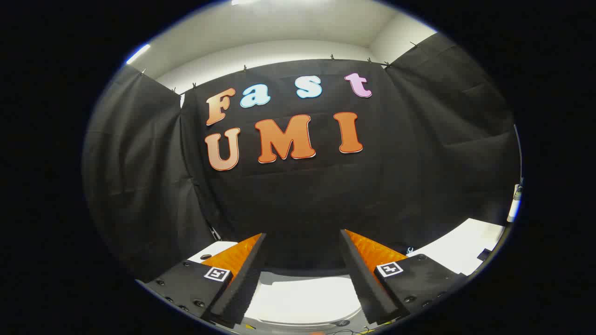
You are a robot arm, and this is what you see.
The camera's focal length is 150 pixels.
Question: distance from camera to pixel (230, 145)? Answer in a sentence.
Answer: By my estimate, pixel (230, 145) is 1027 mm from the camera.

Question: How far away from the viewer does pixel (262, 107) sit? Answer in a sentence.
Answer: By my estimate, pixel (262, 107) is 1012 mm from the camera.

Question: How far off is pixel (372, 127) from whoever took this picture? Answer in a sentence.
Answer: Pixel (372, 127) appears at a camera distance of 1017 mm.

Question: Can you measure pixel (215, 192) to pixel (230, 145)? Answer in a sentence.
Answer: Pixel (215, 192) and pixel (230, 145) sit about 449 mm from each other.

